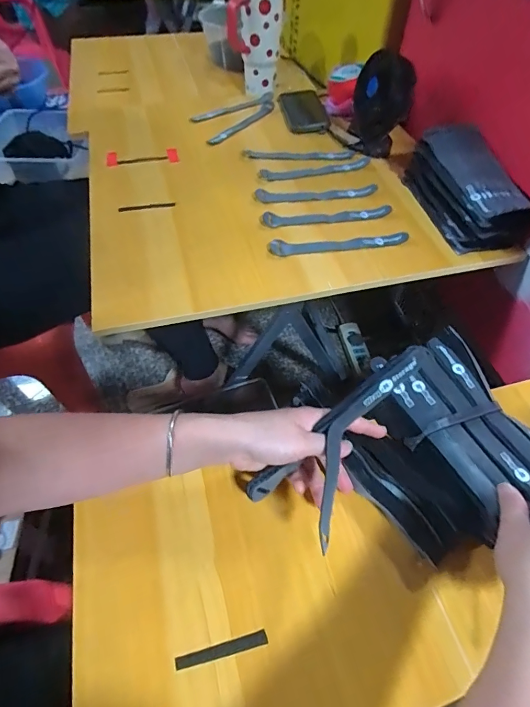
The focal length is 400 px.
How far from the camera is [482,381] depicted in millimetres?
443

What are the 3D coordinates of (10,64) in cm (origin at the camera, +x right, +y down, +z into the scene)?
(-47.9, -54.5, 74.9)

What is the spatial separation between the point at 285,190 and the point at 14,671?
69.8cm

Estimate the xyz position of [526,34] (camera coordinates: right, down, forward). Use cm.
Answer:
(54.9, -67.2, 84.1)

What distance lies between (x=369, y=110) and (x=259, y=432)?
727 millimetres

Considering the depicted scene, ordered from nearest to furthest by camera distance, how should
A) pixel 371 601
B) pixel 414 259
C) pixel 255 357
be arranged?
1. pixel 371 601
2. pixel 414 259
3. pixel 255 357

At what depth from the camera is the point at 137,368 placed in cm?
114.9

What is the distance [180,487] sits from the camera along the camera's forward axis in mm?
397

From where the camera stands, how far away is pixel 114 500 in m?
0.383

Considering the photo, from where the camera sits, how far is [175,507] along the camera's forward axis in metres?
0.389

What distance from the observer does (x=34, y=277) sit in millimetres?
686

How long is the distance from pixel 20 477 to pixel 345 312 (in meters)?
1.092

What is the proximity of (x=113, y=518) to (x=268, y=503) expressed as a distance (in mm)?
146

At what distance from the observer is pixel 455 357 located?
459 mm

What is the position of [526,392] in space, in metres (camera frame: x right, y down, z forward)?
(0.316, 0.047, 0.489)

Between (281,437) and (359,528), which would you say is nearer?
(281,437)

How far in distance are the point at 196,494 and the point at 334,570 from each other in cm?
14.4

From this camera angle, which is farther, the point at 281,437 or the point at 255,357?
the point at 255,357

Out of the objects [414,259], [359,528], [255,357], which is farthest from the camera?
[255,357]

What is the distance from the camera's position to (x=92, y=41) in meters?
1.487

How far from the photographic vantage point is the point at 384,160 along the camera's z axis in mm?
766

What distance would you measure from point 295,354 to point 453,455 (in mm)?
767
